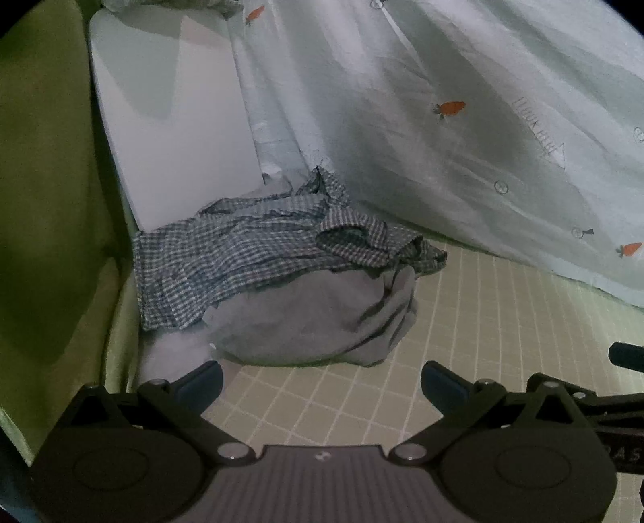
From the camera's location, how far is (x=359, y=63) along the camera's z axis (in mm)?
469

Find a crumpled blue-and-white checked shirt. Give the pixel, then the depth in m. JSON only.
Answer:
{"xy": [258, 246], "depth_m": 0.450}

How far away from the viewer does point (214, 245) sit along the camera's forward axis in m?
0.463

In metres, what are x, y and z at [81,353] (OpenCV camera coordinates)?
(-0.356, 0.093, 0.332)

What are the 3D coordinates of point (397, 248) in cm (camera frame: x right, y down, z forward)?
(12.1, -6.6, 46.1)

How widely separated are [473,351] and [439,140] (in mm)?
400

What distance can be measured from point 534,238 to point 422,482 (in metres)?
0.658

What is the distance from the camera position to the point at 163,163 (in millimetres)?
473

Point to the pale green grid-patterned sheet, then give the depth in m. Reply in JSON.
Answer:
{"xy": [483, 322], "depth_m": 0.432}

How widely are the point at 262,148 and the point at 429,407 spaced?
2.311 feet

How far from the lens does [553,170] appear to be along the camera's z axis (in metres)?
0.397

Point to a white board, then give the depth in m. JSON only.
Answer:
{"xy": [173, 121], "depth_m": 0.468}

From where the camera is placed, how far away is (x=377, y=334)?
1.333 ft

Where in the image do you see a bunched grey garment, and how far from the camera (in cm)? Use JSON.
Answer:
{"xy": [314, 318], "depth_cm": 41.3}

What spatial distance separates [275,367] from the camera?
378 millimetres

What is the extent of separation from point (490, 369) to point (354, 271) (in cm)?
25.7

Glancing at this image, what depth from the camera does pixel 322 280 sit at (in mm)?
442

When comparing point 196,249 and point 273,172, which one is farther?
point 273,172

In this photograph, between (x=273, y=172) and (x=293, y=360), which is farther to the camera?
(x=273, y=172)

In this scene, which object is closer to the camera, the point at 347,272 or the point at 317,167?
the point at 347,272

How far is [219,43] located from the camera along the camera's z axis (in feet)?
1.659
